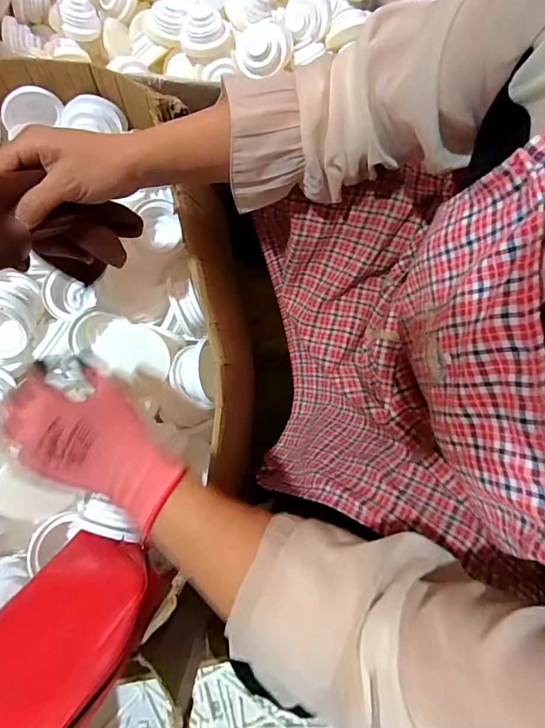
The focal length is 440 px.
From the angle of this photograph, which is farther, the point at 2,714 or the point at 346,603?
the point at 2,714

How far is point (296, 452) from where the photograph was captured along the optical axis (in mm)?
570

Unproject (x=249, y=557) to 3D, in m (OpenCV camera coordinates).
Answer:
(-0.019, 0.127, 0.332)

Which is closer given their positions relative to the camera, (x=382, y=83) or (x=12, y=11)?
(x=382, y=83)

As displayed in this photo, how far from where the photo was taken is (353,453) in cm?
51.5

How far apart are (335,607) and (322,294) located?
284 millimetres

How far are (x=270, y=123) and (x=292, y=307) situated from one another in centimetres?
22.7

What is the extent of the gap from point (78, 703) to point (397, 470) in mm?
328

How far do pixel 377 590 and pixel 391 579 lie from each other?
0.01 metres

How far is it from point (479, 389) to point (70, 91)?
1.793 ft

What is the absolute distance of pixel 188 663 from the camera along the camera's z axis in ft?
1.63

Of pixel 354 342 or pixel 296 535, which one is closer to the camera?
pixel 296 535

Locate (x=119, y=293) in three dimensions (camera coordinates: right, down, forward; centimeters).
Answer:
(-17.8, -8.5, 48.7)

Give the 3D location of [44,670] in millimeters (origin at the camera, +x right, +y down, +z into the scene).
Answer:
(-189, 242, 389)

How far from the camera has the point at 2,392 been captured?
49.2cm

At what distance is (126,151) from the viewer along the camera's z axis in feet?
0.98

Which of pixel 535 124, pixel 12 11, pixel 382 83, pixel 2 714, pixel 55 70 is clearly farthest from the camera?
pixel 12 11

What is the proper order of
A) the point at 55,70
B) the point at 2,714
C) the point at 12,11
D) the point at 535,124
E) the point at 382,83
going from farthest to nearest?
the point at 12,11 → the point at 55,70 → the point at 2,714 → the point at 382,83 → the point at 535,124

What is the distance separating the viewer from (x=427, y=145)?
0.32 meters

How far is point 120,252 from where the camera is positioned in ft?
1.18

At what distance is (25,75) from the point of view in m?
0.45

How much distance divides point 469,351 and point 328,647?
0.20 meters

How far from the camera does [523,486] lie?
9.63 inches
